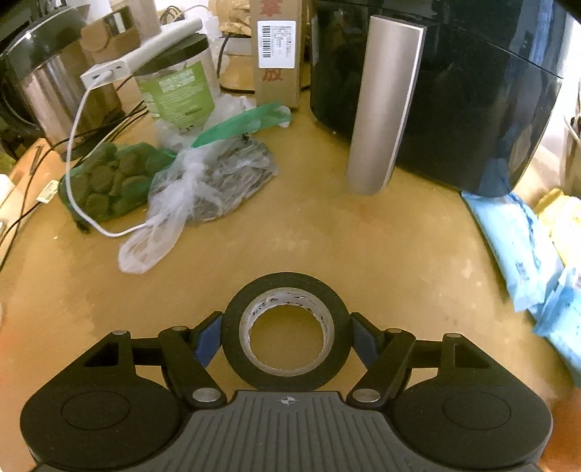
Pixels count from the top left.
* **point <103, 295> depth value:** 19.8 cm
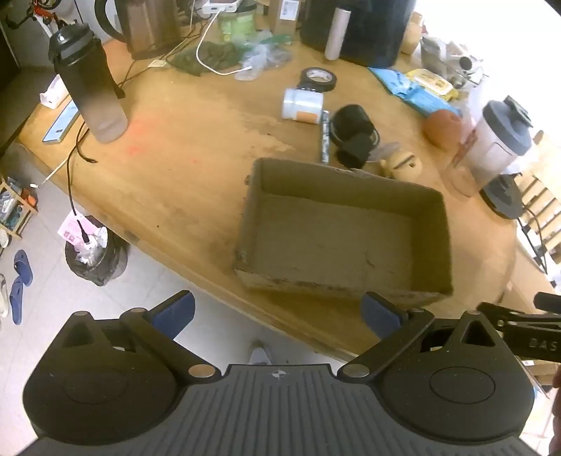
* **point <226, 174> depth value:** 35.8 cm
